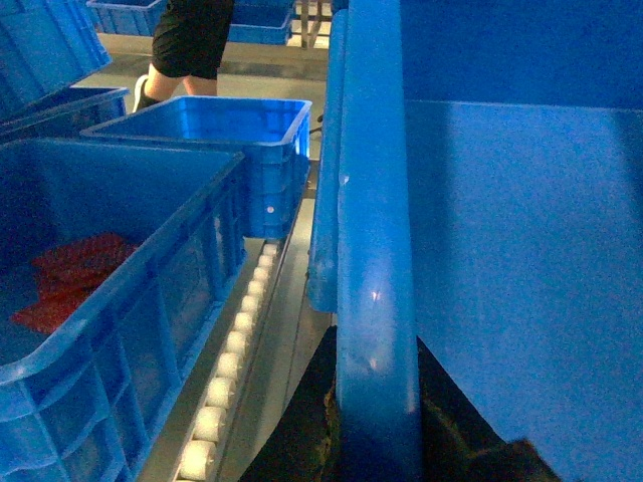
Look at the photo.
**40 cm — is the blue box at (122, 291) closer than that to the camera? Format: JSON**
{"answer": true}

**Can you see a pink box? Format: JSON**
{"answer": false}

